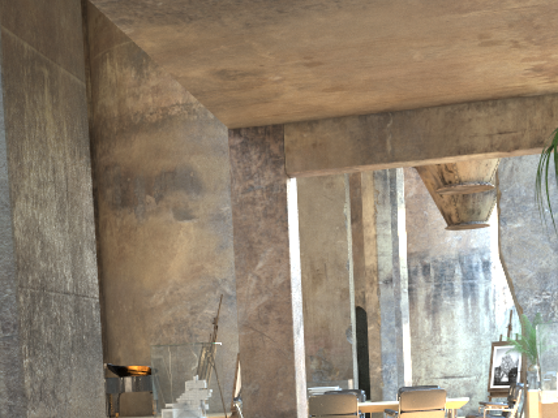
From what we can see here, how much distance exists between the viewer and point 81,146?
6086 mm

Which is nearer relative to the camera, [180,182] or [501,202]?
[501,202]

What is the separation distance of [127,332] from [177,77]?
17.3m

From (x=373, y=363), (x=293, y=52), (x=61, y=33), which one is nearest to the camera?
(x=61, y=33)

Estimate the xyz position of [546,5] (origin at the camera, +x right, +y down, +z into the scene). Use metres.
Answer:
(2.01, -1.48, 9.42)

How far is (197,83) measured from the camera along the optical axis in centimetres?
1092

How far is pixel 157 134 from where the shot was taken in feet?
89.2

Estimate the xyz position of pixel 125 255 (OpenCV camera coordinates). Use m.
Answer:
(-3.62, 1.08, 27.40)

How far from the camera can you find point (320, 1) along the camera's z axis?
8885 mm

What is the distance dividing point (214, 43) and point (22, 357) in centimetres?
514

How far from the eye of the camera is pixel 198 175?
2694 cm

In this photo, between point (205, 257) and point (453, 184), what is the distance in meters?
10.7

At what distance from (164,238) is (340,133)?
14.6 metres

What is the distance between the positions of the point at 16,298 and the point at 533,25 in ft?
20.1

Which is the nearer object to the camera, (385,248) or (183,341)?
(385,248)

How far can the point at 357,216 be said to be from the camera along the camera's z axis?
87.5 feet

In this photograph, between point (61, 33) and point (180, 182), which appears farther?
point (180, 182)

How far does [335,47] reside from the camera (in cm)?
1010

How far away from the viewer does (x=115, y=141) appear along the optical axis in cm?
2786

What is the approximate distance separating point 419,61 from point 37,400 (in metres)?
6.47

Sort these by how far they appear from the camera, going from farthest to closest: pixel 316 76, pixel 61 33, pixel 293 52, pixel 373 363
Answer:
pixel 373 363, pixel 316 76, pixel 293 52, pixel 61 33

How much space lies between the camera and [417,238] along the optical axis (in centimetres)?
2586

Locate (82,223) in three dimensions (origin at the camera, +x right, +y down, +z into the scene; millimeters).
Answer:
(-1009, 69, 5977)
